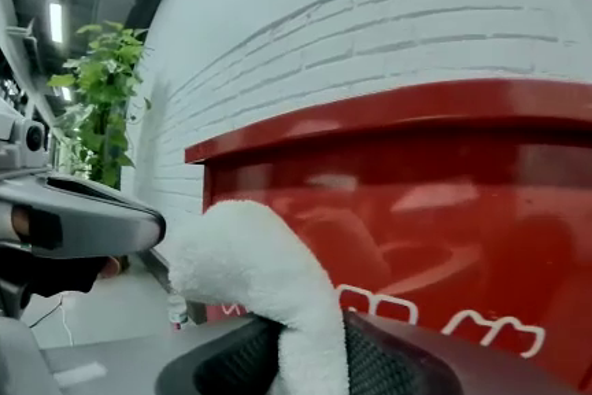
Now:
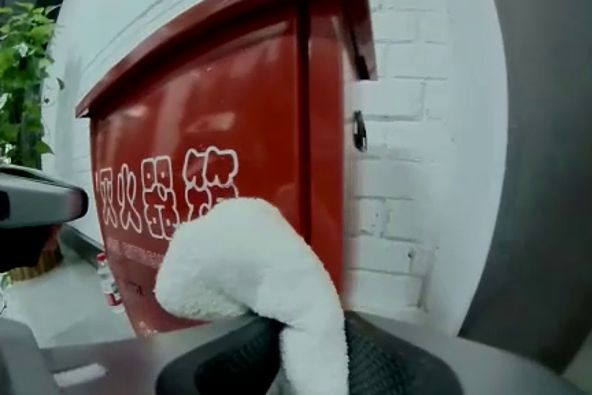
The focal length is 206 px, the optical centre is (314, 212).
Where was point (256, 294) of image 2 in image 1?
moved
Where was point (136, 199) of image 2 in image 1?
hidden
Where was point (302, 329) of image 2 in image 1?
moved
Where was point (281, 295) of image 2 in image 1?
moved
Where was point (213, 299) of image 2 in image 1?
moved
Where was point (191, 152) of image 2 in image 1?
[469, 314]
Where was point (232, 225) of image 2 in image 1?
moved
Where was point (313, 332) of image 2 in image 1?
moved
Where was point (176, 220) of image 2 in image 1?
hidden
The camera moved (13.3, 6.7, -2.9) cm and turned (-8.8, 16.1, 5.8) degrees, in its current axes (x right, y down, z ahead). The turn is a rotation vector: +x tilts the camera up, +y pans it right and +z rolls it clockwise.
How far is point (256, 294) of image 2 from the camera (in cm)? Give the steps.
Same point in image 1: it moved, so can't triangulate
Estimated depth ~ 8.9 cm
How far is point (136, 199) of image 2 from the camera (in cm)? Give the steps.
Same point in image 1: hidden, so can't triangulate
Estimated depth ~ 15.9 cm
